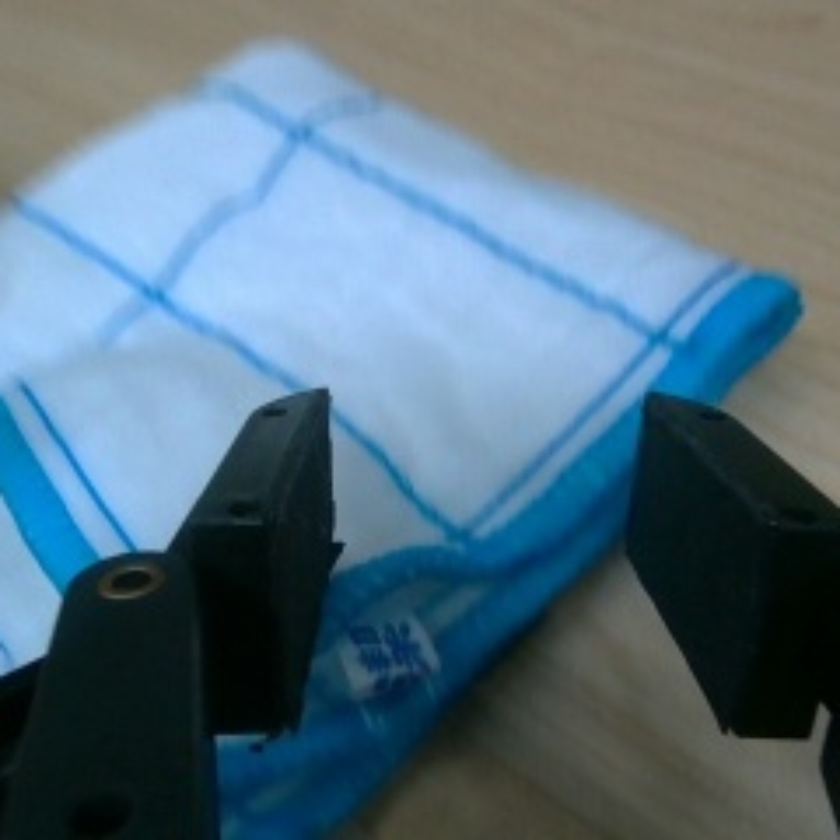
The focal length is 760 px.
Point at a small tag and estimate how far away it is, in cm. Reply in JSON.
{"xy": [386, 649], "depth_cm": 11.2}
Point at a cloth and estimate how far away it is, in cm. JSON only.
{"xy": [281, 243], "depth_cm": 14.9}
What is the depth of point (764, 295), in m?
0.126
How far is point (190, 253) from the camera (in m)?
0.152
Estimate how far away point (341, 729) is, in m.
0.108
